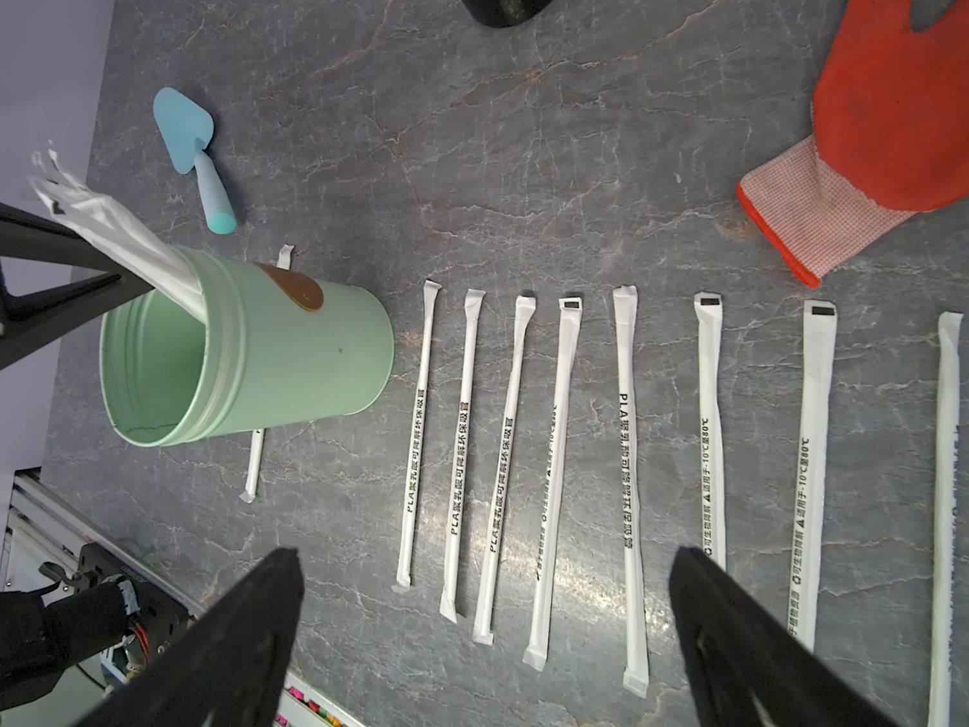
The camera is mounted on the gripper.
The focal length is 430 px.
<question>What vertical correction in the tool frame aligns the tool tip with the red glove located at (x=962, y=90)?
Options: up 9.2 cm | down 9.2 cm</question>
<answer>up 9.2 cm</answer>
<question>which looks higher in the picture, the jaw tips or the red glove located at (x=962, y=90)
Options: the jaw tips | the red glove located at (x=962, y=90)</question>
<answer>the red glove located at (x=962, y=90)</answer>
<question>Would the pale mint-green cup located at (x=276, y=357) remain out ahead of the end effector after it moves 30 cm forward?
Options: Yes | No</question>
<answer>No</answer>
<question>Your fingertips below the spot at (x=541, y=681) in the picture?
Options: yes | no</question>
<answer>no</answer>
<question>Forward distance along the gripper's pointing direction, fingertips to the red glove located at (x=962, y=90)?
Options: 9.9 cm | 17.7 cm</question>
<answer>17.7 cm</answer>
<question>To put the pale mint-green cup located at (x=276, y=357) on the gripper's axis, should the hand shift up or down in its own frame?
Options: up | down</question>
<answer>down</answer>
